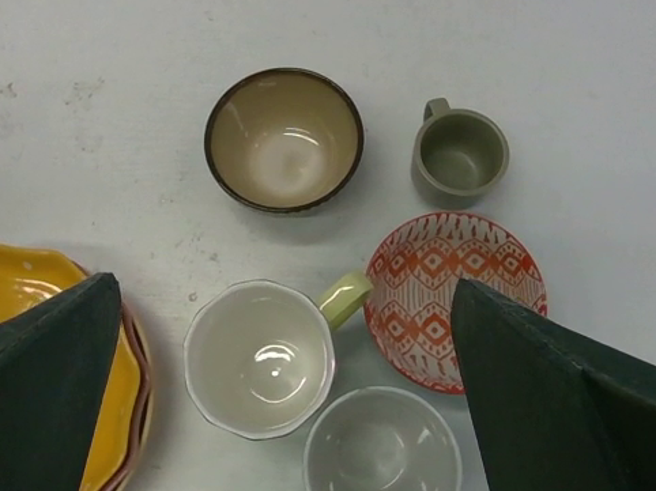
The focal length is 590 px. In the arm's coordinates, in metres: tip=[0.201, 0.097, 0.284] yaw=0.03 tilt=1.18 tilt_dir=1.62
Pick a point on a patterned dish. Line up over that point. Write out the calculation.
Patterned dish: at (445, 246)
Going straight down, the gripper lands at: (303, 350)
Error right in the picture ≈ 0.099 m
Error up in the picture ≈ 0.078 m
Picture right, in the arm's axes = (cos(yaw), sin(yaw)) = (cos(0.03), sin(0.03)) = (1.000, 0.030)
Picture up, in the arm's axes = (-sin(yaw), cos(yaw)) = (-0.030, 1.000)
Move = error right · picture right + error up · picture up = 0.099 · (1.000, 0.030) + 0.078 · (-0.030, 1.000) = (0.097, 0.081) m
Target = tip + move = (0.201, 0.097) + (0.097, 0.081) = (0.298, 0.178) m
Distance to move = √(0.097² + 0.081²) = 0.126 m
Lined up before the move (within 0.02 m)? 0.126 ≥ 0.02, so no
